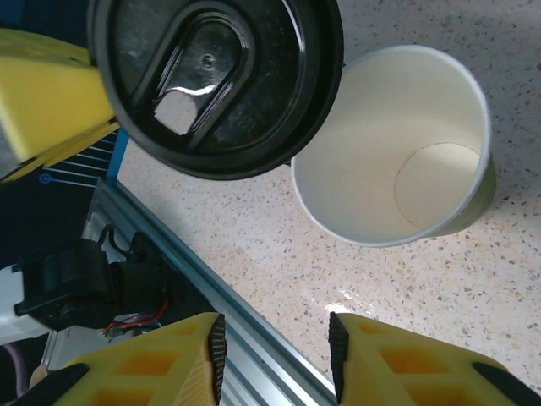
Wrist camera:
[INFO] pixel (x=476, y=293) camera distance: 20 cm
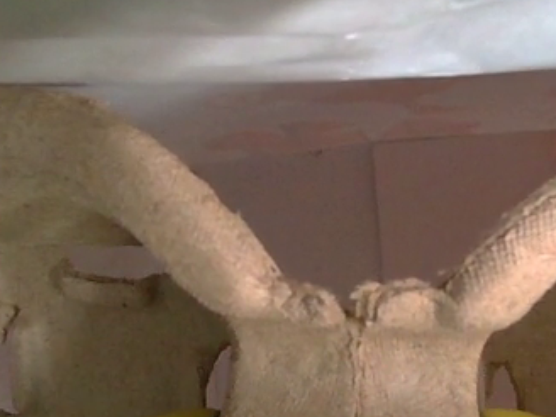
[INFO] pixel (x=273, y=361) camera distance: 7 cm
